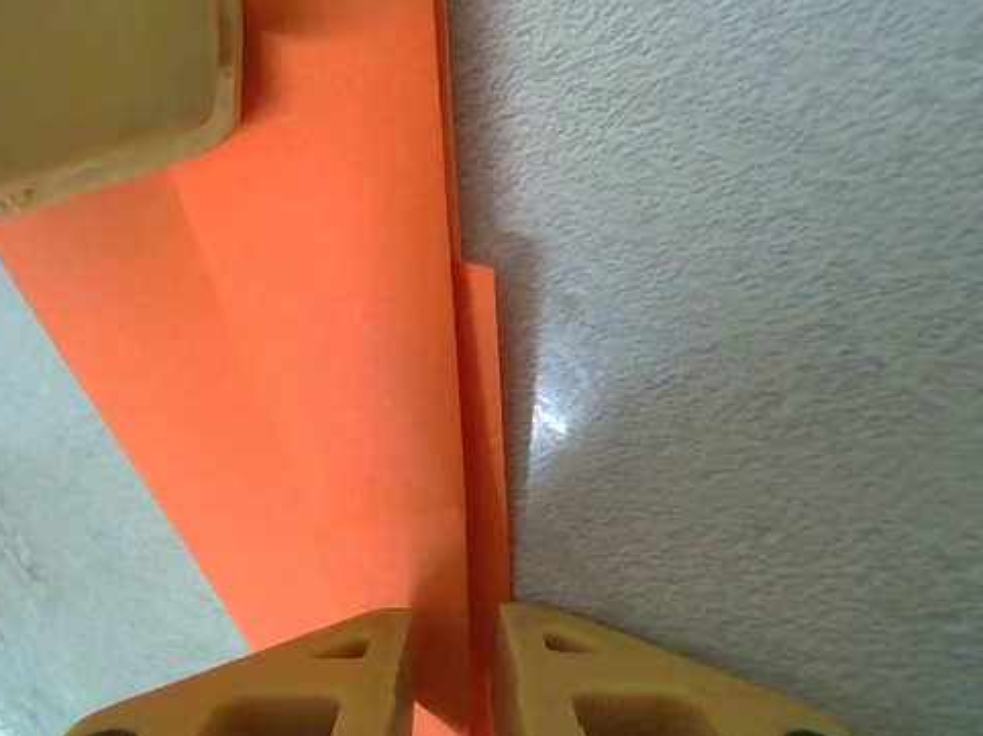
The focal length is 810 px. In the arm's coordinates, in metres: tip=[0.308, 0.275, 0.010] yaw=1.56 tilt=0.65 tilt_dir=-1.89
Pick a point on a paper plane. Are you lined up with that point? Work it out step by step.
Paper plane: pixel (337, 380)
Going straight down, the gripper lands at: (465, 638)
Gap right in the image: about -0.018 m
Gap up in the image: about 0.028 m
Image right, in the arm's axes = (cos(yaw), sin(yaw)) = (cos(1.56), sin(1.56)) = (0.011, 1.000)
Image up, in the arm's axes = (-sin(yaw), cos(yaw)) = (-1.000, 0.011)
Move = gap right * image right + gap up * image up = -0.018 * (0.011, 1.000) + 0.028 * (-1.000, 0.011) = (-0.028, -0.018) m
Target = tip + move = (0.308, 0.275) + (-0.028, -0.018) = (0.280, 0.257) m
Distance to move = sqrt((-0.028)^2 + (-0.018)^2) = 0.033 m
Lined up (within 0.02 m)? 0.033 >= 0.02, so no
